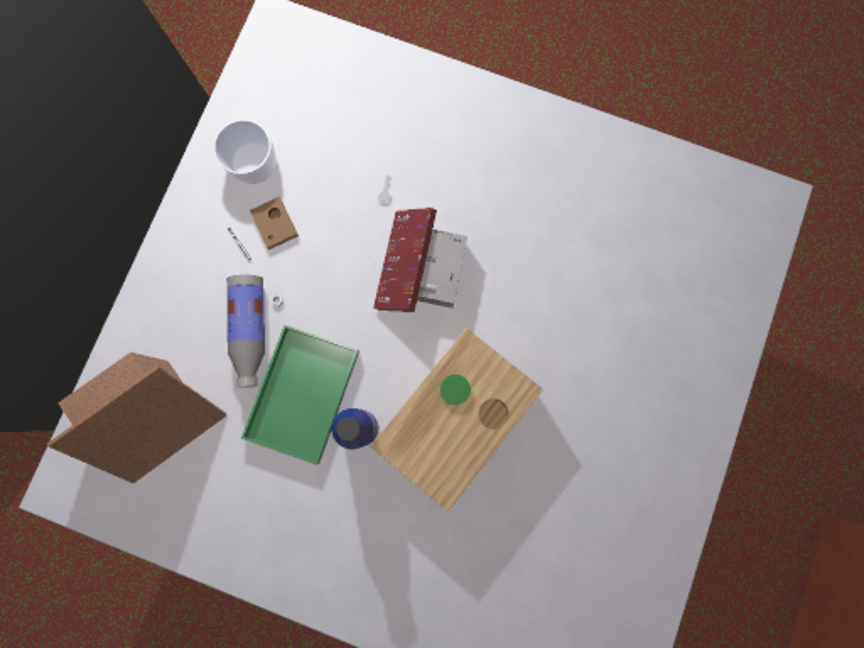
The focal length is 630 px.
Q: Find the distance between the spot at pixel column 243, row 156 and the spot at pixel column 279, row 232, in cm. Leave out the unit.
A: 14.7
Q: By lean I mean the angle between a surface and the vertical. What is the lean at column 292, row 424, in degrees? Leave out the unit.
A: 90
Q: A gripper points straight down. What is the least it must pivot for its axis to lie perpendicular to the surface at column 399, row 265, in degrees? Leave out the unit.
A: 42
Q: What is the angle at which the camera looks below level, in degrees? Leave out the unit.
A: 81
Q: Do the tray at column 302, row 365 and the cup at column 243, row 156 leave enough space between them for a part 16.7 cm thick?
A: Yes.
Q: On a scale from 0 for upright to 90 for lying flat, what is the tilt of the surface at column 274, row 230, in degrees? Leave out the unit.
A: 89
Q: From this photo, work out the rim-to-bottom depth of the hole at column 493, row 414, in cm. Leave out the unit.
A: 2.8
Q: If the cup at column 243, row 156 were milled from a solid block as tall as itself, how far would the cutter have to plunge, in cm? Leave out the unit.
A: 6.1
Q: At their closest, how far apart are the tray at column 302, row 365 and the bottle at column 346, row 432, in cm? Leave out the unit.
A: 1.2
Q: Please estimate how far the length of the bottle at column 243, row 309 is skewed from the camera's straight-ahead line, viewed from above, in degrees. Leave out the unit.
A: 3
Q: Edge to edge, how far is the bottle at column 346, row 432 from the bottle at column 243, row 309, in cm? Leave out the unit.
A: 13.6
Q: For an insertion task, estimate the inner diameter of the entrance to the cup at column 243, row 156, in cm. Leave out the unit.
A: 8.3
